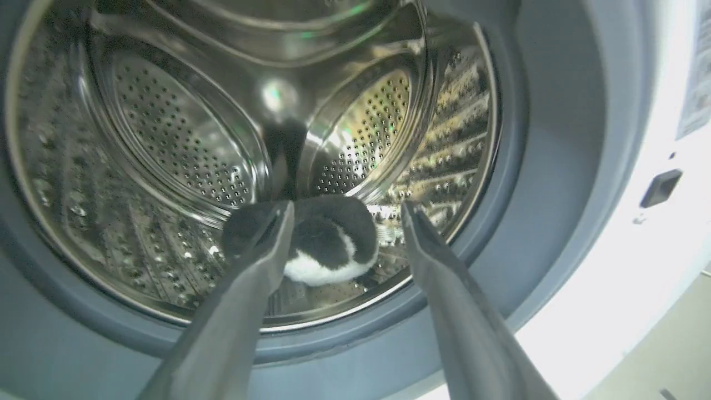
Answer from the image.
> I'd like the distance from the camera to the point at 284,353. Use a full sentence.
The distance between the lens and the point at 284,353 is 240 millimeters.
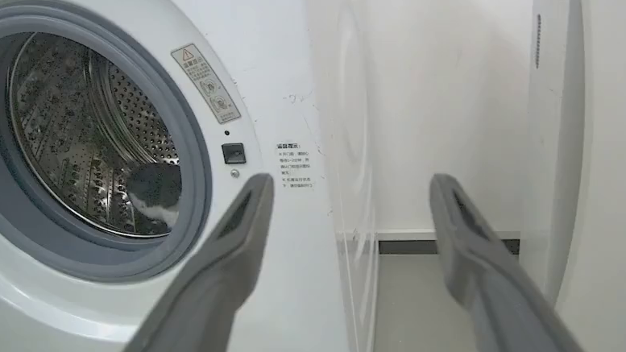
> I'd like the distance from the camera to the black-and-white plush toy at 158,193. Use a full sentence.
The distance between the lens and the black-and-white plush toy at 158,193 is 629 millimeters.
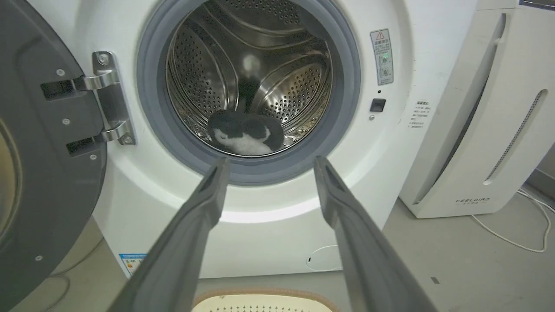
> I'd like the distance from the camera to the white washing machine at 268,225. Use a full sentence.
The distance between the lens and the white washing machine at 268,225 is 447 millimeters.
